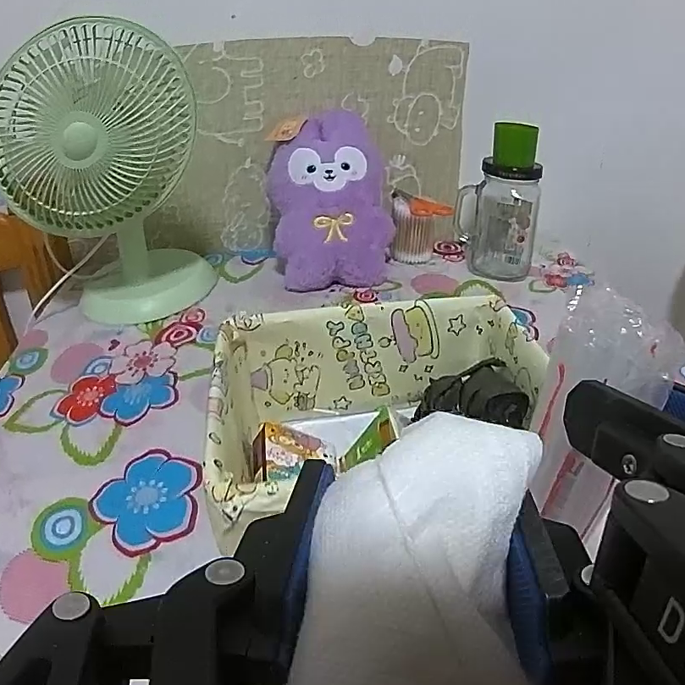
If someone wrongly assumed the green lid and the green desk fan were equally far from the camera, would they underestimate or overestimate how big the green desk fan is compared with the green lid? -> Overestimate
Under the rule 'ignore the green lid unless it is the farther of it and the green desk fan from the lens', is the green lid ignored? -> No
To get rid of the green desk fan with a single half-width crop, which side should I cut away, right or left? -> Left
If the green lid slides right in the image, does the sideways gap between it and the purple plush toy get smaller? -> No
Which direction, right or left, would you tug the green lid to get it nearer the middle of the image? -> Left
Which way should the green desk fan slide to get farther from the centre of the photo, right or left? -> Left
